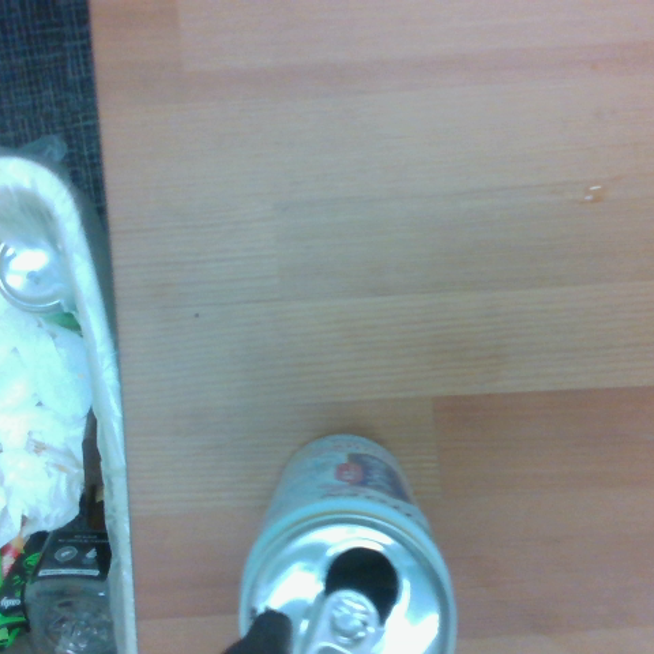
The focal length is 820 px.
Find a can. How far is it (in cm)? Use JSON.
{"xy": [345, 559], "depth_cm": 20.0}
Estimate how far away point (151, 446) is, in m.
0.340
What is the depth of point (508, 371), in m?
0.339
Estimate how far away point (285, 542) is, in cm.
20.1
